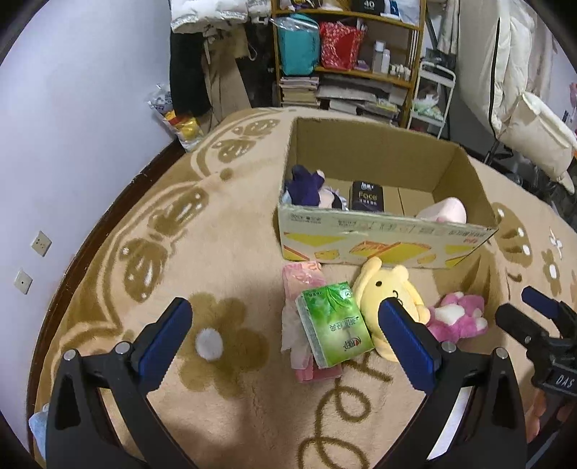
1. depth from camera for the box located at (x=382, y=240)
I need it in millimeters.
Roughly 202mm from the viewpoint.
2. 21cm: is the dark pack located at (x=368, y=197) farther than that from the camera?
yep
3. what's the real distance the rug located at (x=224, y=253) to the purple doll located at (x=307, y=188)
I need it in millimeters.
About 138mm.
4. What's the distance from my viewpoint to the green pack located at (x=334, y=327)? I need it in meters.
I'd estimate 0.179m.
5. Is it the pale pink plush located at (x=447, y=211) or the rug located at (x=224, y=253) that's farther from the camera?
The more distant is the rug.
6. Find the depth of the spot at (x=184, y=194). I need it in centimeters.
Looks like 34.5cm.
